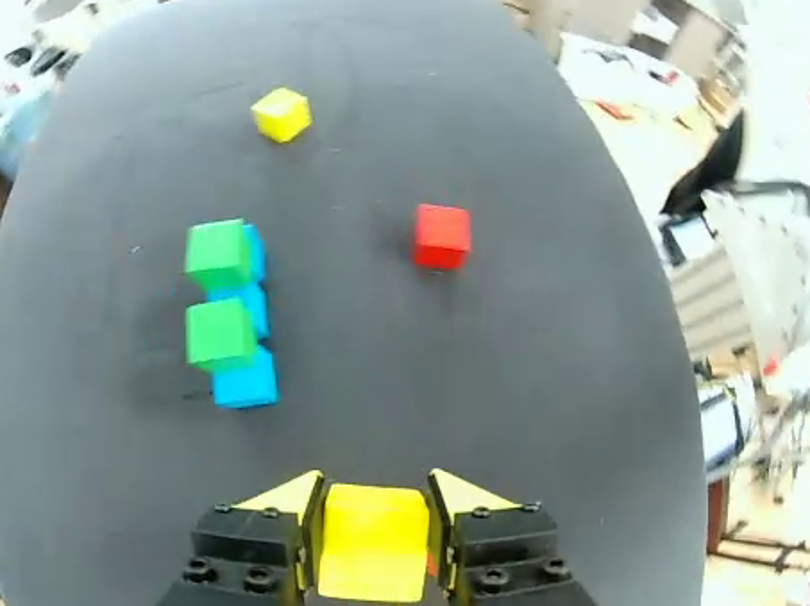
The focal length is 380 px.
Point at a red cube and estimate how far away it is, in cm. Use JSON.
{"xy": [442, 240], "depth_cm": 22.6}
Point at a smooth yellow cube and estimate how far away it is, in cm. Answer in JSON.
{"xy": [376, 526], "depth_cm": 9.5}
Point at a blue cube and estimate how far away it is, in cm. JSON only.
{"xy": [247, 387], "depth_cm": 19.9}
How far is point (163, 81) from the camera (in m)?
0.314
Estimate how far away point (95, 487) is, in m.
0.205
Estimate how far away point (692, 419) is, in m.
0.227
